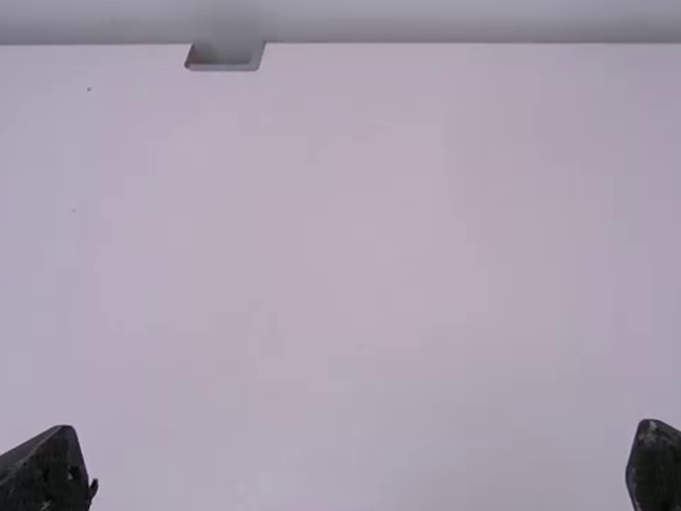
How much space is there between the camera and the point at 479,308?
0.333m

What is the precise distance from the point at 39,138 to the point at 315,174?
0.772 ft

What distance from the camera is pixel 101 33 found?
1.675 ft

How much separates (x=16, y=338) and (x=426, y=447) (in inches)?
10.73

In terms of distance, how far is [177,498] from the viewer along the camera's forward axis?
1.010ft

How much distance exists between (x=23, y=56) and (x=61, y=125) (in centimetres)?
10.7

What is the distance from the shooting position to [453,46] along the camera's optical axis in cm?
43.6

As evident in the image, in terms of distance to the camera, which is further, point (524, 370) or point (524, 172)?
point (524, 172)

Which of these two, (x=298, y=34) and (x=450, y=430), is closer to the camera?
(x=450, y=430)

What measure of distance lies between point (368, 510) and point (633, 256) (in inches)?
8.43

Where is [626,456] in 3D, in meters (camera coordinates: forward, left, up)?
(0.285, -0.148, -0.104)

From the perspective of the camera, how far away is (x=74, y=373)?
1.152 ft

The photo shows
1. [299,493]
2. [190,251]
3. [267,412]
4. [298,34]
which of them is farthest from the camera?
[298,34]

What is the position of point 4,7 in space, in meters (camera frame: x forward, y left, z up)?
(0.500, 0.301, 0.222)

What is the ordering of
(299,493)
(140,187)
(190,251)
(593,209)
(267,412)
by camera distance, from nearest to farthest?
(299,493), (267,412), (593,209), (190,251), (140,187)

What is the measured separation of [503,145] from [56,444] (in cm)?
35.2

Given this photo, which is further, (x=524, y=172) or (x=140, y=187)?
(x=140, y=187)

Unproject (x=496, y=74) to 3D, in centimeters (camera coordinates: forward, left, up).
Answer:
(41.6, -11.8, 13.6)

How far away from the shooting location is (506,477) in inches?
11.36

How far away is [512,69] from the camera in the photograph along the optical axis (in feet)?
1.367

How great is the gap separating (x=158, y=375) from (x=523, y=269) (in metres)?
0.232

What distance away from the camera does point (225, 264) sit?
37.2cm

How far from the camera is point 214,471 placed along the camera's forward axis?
1.021 ft
